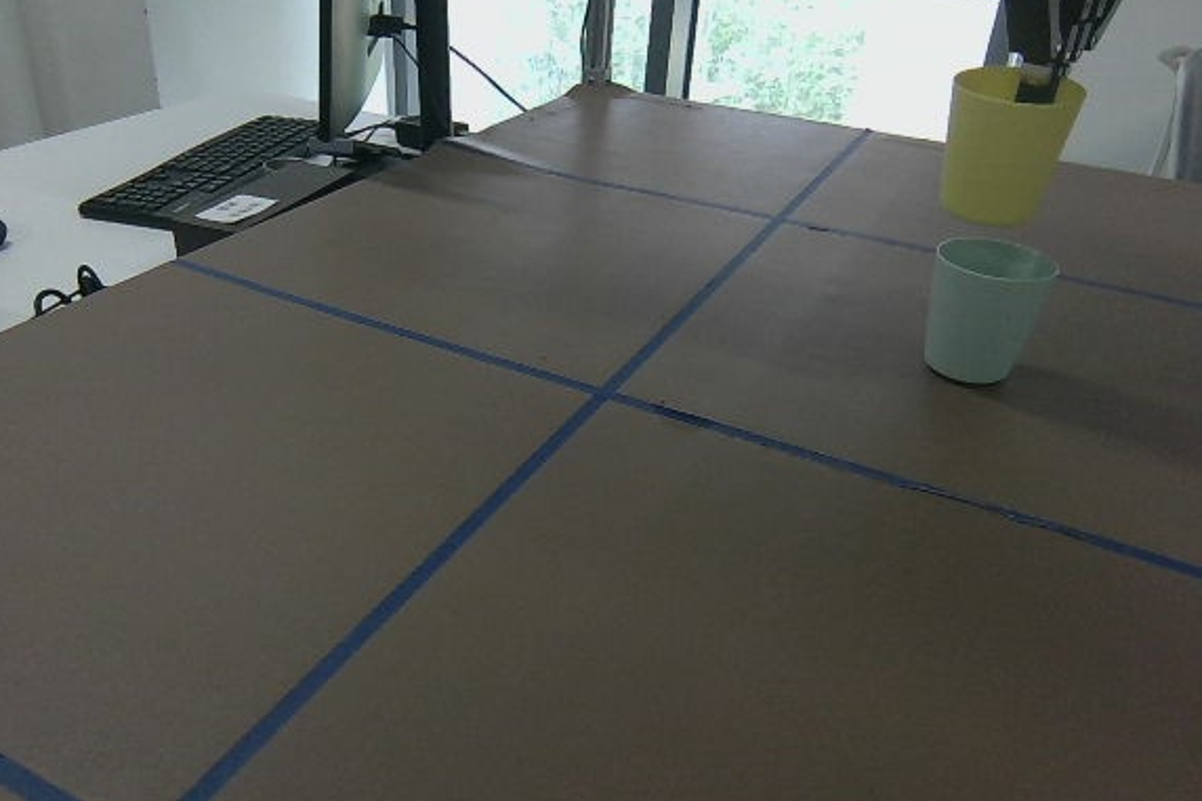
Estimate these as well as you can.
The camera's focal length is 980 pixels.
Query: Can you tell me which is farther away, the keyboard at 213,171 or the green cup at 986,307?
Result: the keyboard
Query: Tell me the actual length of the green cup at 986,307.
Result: 4.2 inches
